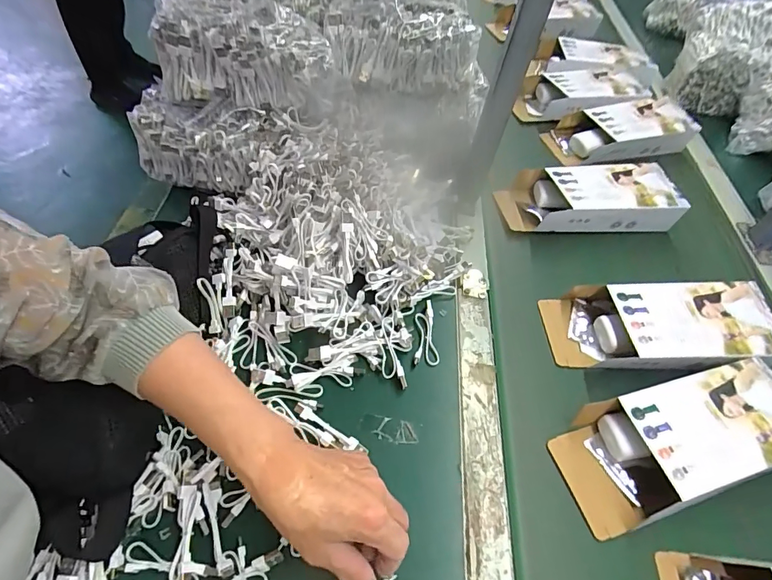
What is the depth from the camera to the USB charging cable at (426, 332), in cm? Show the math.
Opposite edges: (429, 299), (429, 365)
Physical size across the view ≈ 7.5 cm
Apparent size = 365 − 299 = 66 px
Focal length ≈ 430 px
Depth = focal length × physical size / apparent size = 430 × 7.5 / 66 = 48.9 cm
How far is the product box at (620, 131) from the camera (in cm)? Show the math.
Opposite edges: (543, 143), (694, 121)
Physical size across the view ≈ 27.1 cm
Apparent size = √((694 − 543)² + (143 − 121)²) = 153 px
Depth = focal length × physical size / apparent size = 430 × 27.1 / 153 = 76.2 cm
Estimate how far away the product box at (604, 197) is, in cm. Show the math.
Opposite edges: (496, 205), (687, 200)
Physical size across the view ≈ 28.2 cm
Apparent size = √((687 − 496)² + (205 − 200)²) = 191 px
Depth = focal length × physical size / apparent size = 430 × 28.2 / 191 = 63.5 cm
